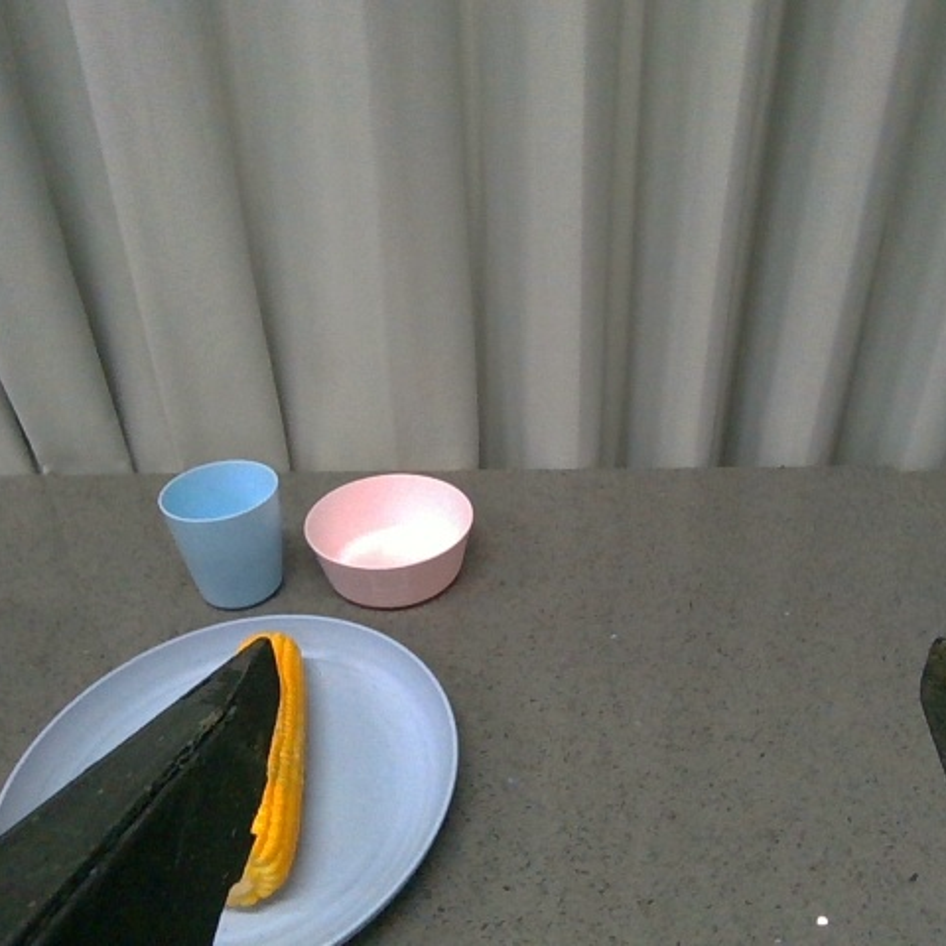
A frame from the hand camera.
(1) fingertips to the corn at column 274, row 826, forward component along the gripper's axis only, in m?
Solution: Approx. 0.153 m.
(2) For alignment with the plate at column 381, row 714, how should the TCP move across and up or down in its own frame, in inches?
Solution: Left 3.4 in, down 10.5 in.
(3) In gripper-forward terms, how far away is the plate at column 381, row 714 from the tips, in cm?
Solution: Approx. 24.1 cm.
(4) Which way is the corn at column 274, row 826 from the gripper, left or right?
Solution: Left.
